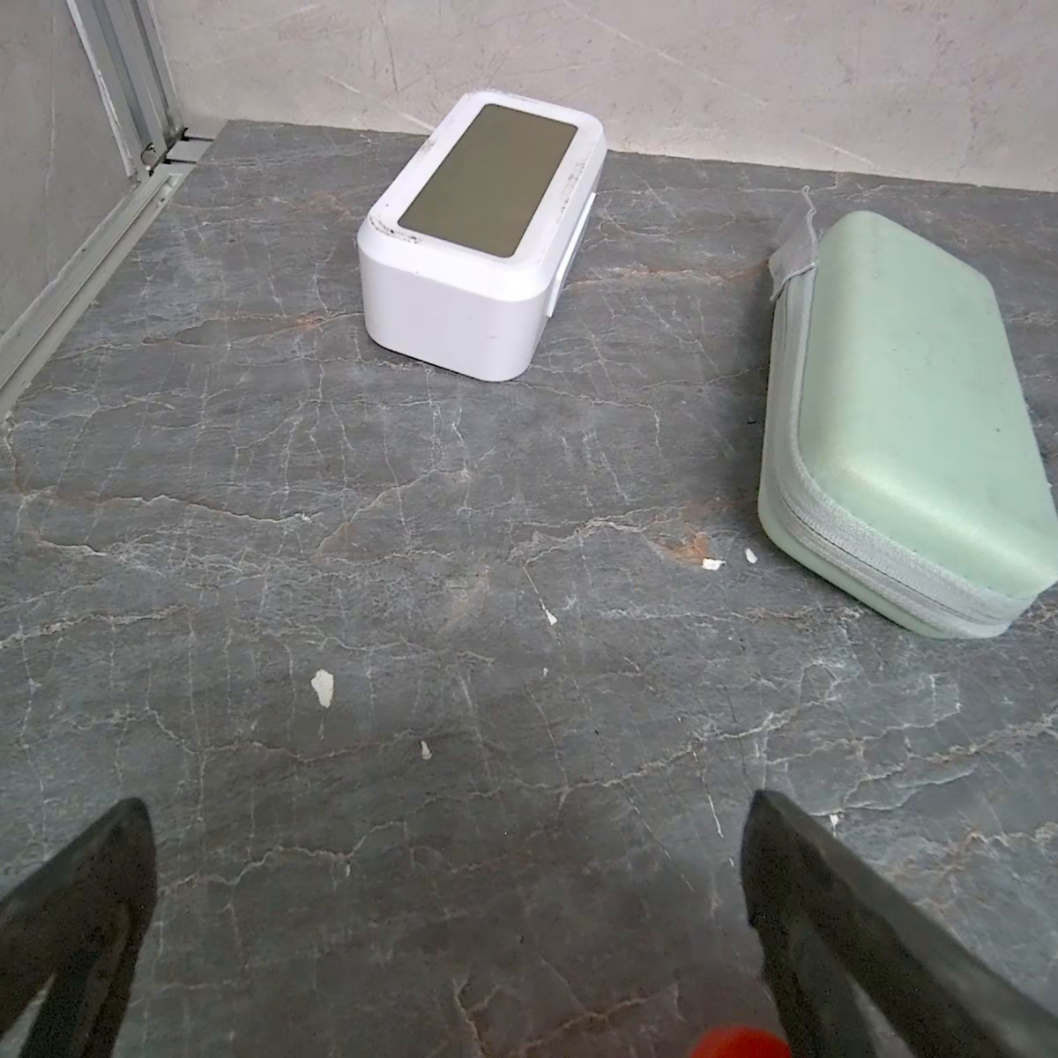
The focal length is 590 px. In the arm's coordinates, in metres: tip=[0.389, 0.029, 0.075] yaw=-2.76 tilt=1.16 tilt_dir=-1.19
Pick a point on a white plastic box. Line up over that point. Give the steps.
White plastic box: pixel (456, 302)
Where the gripper would land: (444, 908)
Offset right in the image ≈ 0.005 m
Offset up in the image ≈ 0.175 m
Image right, in the arm's axes = (cos(yaw), sin(yaw)) = (cos(-2.76), sin(-2.76)) = (-0.928, -0.372)
Image up, in the arm's axes = (-sin(yaw), cos(yaw)) = (0.372, -0.928)
Move = offset right × image right + offset up × image up = 0.005 × (-0.928, -0.372) + 0.175 × (0.372, -0.928) = (0.060, -0.164) m
Target = tip + move = (0.389, 0.029) + (0.060, -0.164) = (0.449, -0.135) m
Distance to move = √(0.060² + (-0.164)²) = 0.175 m
Lined up before moving (within 0.02 m)? 0.175 ≥ 0.02, so no
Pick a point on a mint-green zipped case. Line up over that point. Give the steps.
Mint-green zipped case: pixel (914, 413)
Where the gripper would land: (444, 908)
Offset right in the image ≈ 0.138 m
Offset up in the image ≈ 0.107 m
Image right, in the arm's axes = (cos(yaw), sin(yaw)) = (cos(-2.76), sin(-2.76)) = (-0.928, -0.372)
Image up, in the arm's axes = (-sin(yaw), cos(yaw)) = (0.372, -0.928)
Move = offset right × image right + offset up × image up = 0.138 × (-0.928, -0.372) + 0.107 × (0.372, -0.928) = (-0.088, -0.151) m
Target = tip + move = (0.389, 0.029) + (-0.088, -0.151) = (0.301, -0.122) m
Distance to move = √((-0.088)² + (-0.151)²) = 0.175 m
Lined up before moving (within 0.02 m)? 0.175 ≥ 0.02, so no
